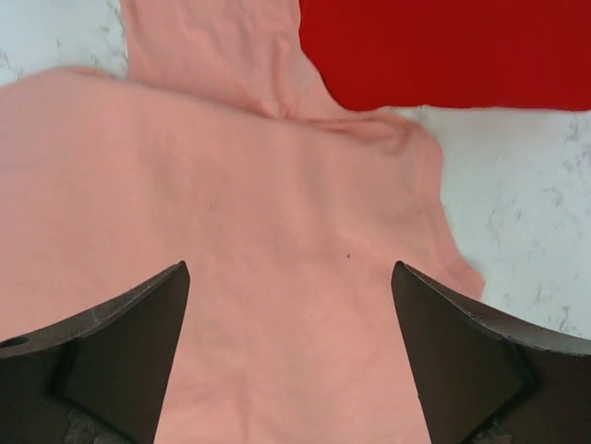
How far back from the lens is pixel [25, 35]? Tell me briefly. Looking through the camera, pixel [25, 35] is about 372 millimetres away.
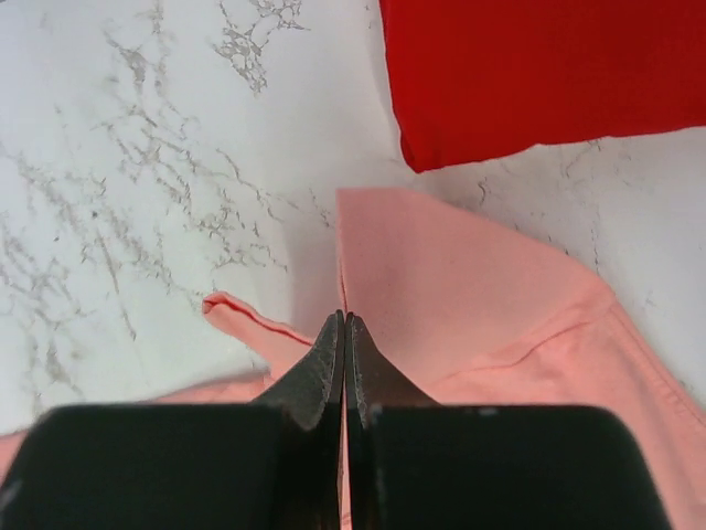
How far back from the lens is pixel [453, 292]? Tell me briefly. Looking through the camera, pixel [453, 292] is about 273 millimetres away.
